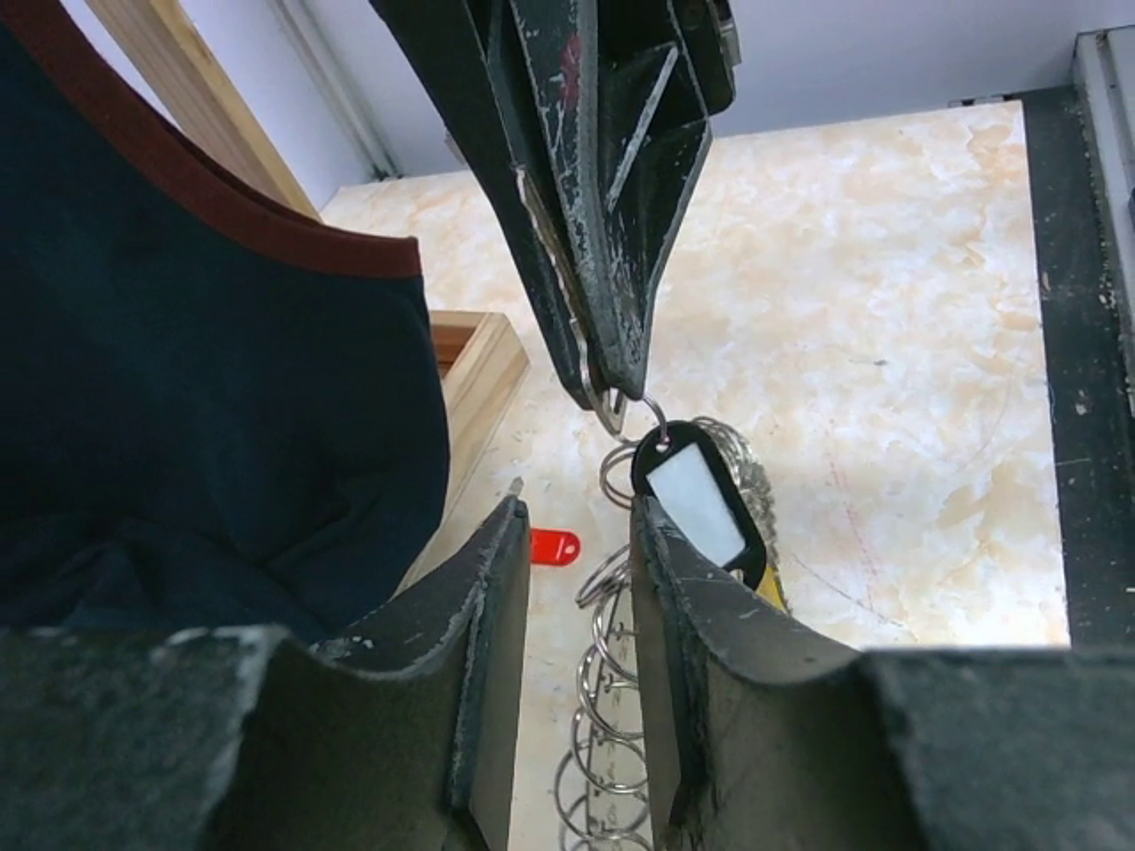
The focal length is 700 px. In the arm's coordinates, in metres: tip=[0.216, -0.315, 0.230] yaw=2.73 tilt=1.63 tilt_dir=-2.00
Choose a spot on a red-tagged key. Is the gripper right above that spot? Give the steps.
Red-tagged key: pixel (554, 545)
Going straight down, the gripper lands at: (762, 796)
Offset right in the image ≈ -0.095 m
Offset up in the image ≈ 0.140 m
Image right, in the arm's axes = (cos(yaw), sin(yaw)) = (cos(2.73), sin(2.73)) = (-0.916, 0.400)
Image up, in the arm's axes = (-sin(yaw), cos(yaw)) = (-0.400, -0.916)
Move = offset right × image right + offset up × image up = -0.095 × (-0.916, 0.400) + 0.140 × (-0.400, -0.916) = (0.031, -0.166) m
New position = tip + move = (0.216, -0.315) + (0.031, -0.166) = (0.247, -0.481) m
Distance to move = √(0.031² + (-0.166)²) = 0.169 m
Lined up (within 0.02 m)? 0.169 ≥ 0.02, so no
